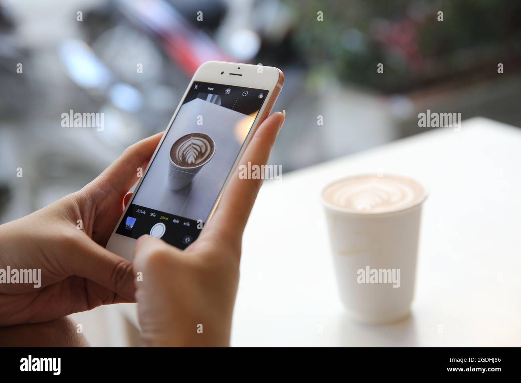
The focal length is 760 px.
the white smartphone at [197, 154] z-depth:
0.406 m
